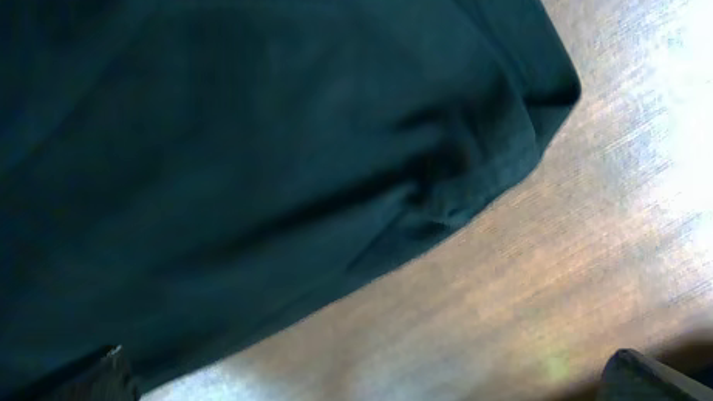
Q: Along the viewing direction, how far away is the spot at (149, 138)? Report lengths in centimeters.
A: The z-distance from the camera to the spot at (149, 138) is 23.5cm.
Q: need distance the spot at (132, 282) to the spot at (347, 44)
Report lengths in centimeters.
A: The real-world distance between the spot at (132, 282) and the spot at (347, 44) is approximately 17.7cm.
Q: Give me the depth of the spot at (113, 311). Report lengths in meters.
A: The z-distance from the camera to the spot at (113, 311) is 0.289m.
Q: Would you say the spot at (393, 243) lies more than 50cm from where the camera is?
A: Nope.
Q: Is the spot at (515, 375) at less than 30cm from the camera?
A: Yep.
